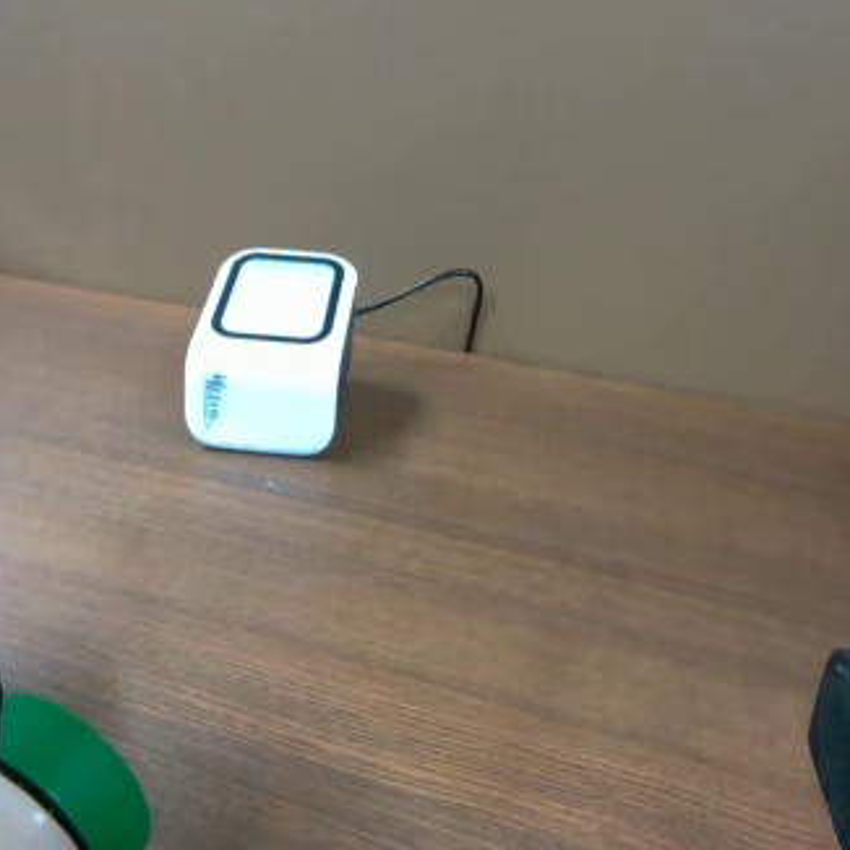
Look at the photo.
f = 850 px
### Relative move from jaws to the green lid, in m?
0.094 m to the left, 0.119 m down and 0.092 m forward to reach the green lid.

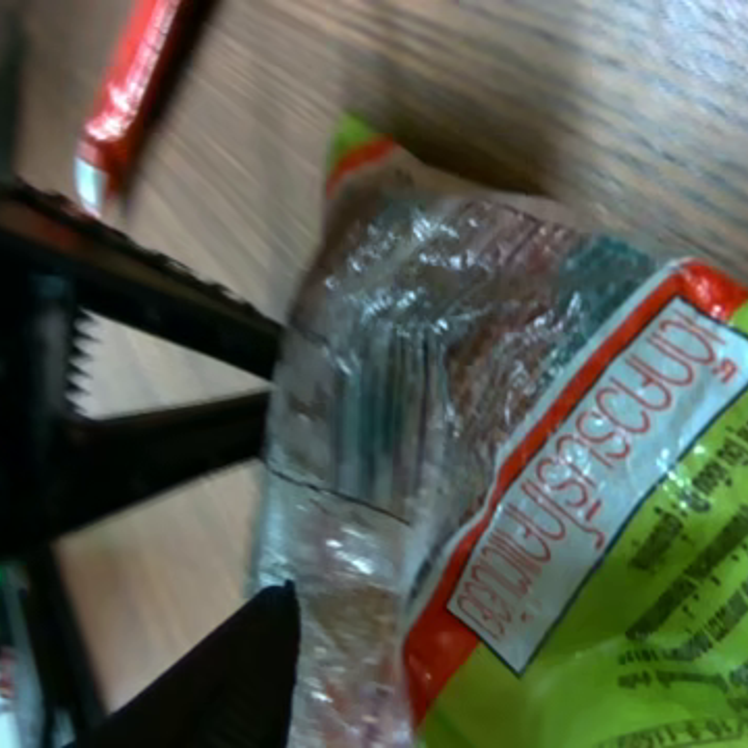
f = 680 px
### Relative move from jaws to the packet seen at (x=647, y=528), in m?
0.023 m to the right, 0.021 m up and 0.006 m back to reach the packet seen at (x=647, y=528).

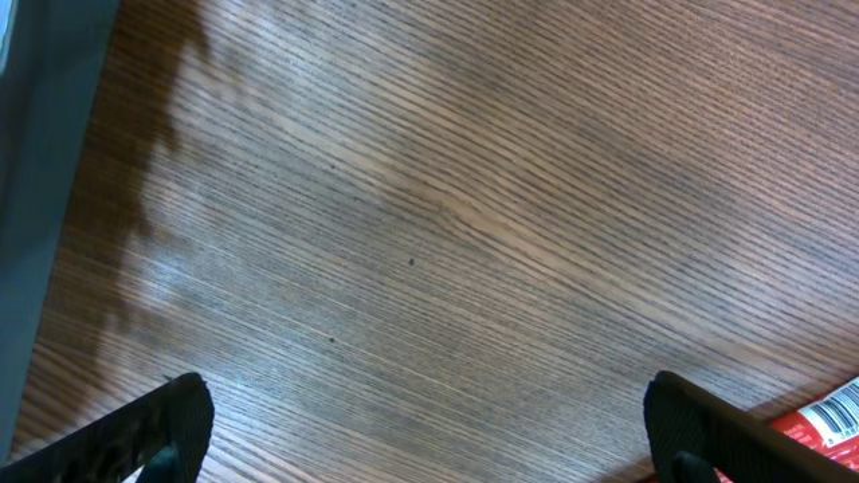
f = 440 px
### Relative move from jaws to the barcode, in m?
0.147 m to the right, 0.052 m down and 0.044 m forward to reach the barcode.

